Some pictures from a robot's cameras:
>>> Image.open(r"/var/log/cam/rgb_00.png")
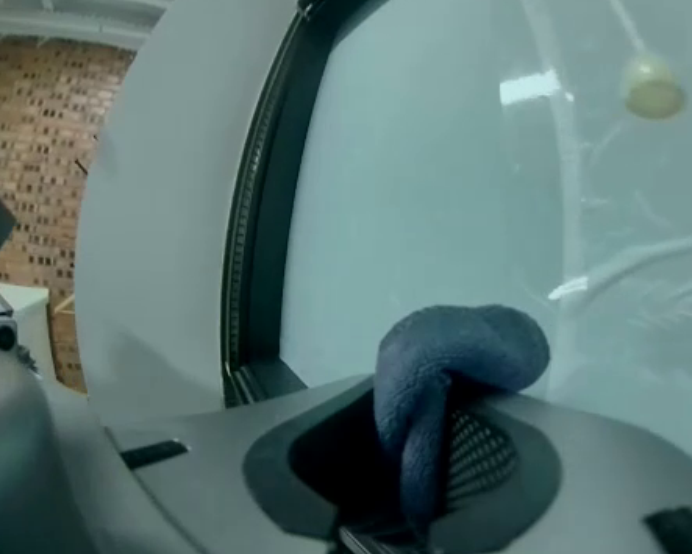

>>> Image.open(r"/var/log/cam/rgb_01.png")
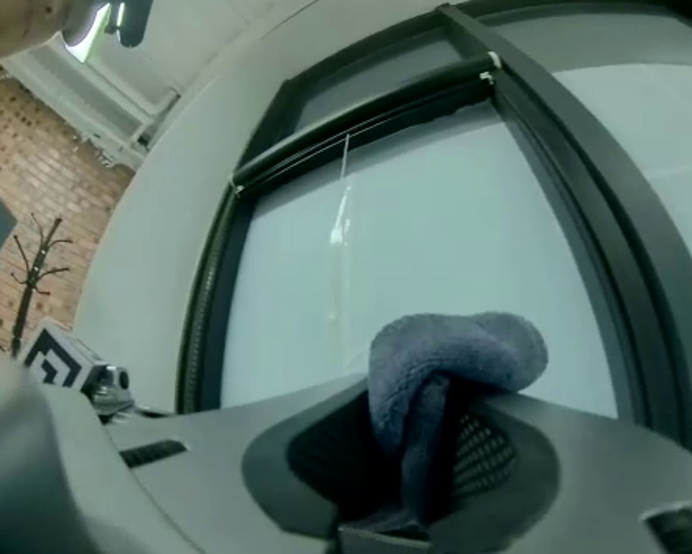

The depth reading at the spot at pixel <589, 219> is 17.2 cm.
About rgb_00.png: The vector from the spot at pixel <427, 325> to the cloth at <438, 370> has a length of 1.6 cm.
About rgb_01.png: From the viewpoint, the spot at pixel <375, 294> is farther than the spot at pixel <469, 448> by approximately 34.2 cm.
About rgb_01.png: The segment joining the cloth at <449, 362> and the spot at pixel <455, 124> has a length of 56.3 cm.
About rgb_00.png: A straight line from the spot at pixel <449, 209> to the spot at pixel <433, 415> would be 13.6 cm long.
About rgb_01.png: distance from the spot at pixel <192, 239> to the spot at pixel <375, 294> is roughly 62.4 cm
